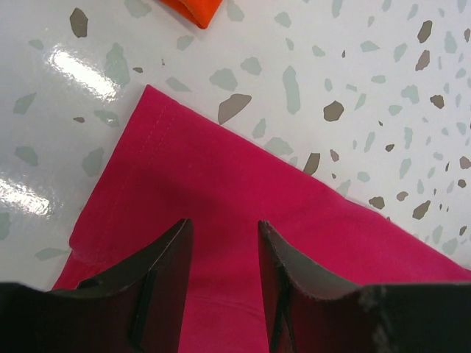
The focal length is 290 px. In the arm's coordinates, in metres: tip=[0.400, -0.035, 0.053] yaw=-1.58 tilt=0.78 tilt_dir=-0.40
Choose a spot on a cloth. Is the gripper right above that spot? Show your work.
Cloth: at (177, 165)
Going straight down, the gripper lands at: (208, 212)
Offset right in the image: about -0.019 m
Offset up in the image: about 0.030 m
Image right, in the arm's axes = (cos(yaw), sin(yaw)) = (cos(-1.58), sin(-1.58)) = (-0.009, -1.000)
Image up, in the arm's axes = (-sin(yaw), cos(yaw)) = (1.000, -0.009)
Move = offset right * image right + offset up * image up = -0.019 * (-0.009, -1.000) + 0.030 * (1.000, -0.009) = (0.030, 0.019) m
New position = tip + move = (0.400, -0.035) + (0.030, 0.019) = (0.430, -0.016) m
Distance to move = sqrt(0.030^2 + 0.019^2) = 0.036 m
Lined up (within 0.02 m)? 0.036 >= 0.02, so no
